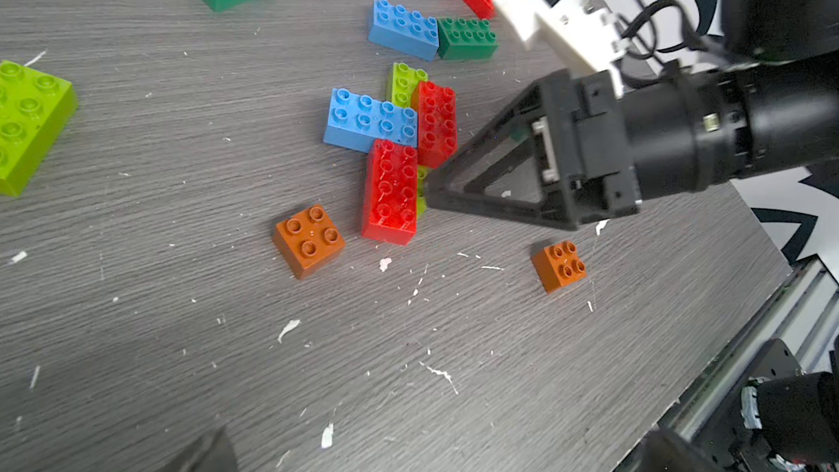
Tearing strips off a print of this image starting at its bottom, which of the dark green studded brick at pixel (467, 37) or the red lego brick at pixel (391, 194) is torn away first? the red lego brick
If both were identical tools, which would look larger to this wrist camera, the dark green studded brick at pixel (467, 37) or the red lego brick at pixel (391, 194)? the red lego brick
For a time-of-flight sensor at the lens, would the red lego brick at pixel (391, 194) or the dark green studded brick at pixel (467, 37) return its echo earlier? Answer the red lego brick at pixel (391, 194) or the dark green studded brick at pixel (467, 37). the red lego brick
